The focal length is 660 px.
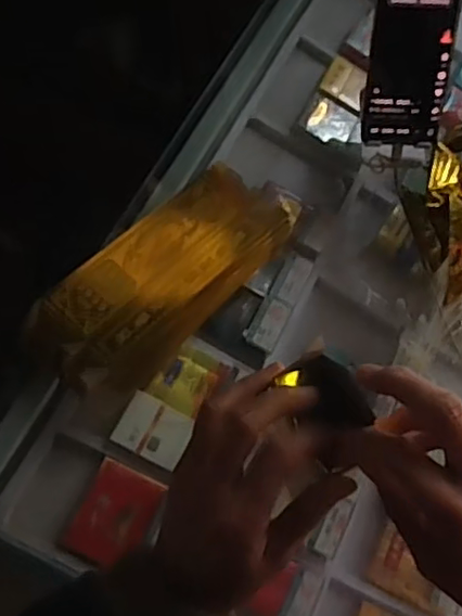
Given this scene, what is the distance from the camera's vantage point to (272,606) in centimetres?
57.9

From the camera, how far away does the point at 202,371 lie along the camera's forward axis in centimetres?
63.7

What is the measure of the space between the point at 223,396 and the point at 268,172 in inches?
16.40

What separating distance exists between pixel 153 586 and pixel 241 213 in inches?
14.22

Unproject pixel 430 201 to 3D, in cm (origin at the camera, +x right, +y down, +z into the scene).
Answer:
(18.7, -9.8, 61.2)

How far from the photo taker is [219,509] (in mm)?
346

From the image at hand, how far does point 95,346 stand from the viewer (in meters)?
0.573

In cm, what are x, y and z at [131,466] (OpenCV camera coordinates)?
(-8.9, 14.5, 59.3)

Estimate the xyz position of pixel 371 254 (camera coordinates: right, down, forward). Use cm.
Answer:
(15.7, -5.8, 72.6)

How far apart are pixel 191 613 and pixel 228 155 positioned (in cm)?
50.4

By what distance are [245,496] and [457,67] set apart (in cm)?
71.5

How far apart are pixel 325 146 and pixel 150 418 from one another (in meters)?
0.367

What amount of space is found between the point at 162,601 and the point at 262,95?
57.8 centimetres

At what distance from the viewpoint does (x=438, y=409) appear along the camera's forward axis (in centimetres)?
30.3

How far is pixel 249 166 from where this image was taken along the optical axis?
0.730m

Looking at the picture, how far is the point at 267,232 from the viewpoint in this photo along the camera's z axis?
0.620 meters

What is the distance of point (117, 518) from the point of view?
57.7cm

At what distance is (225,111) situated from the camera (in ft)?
2.450
